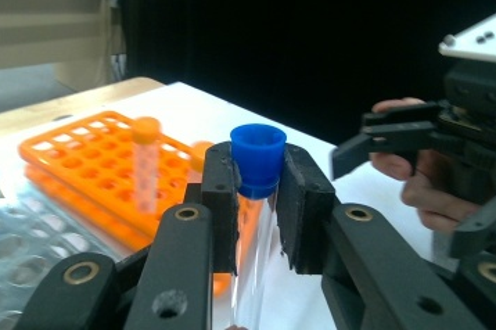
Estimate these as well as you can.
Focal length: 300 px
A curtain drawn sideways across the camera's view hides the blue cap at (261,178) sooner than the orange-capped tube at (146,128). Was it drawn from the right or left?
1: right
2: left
1
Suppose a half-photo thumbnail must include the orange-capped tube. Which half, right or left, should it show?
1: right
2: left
2
